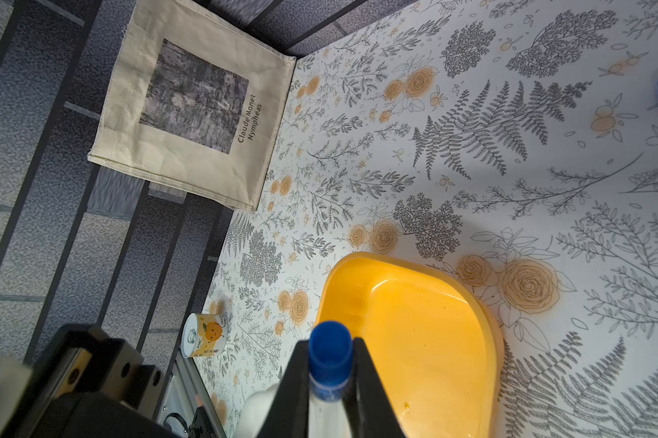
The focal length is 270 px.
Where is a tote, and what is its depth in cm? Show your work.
Location: (189, 108)
Opposite edges: (169, 186), (223, 20)
Size in pixels = √((223 − 169)² + (186 − 20)²) = 175 px
Actual size ≈ 35.0 cm
Depth = focal length × actual size / size in pixels = 270 × 35.0 / 175 = 54.0 cm
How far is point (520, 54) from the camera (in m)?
0.264
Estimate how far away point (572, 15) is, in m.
0.239
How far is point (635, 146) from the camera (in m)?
0.189
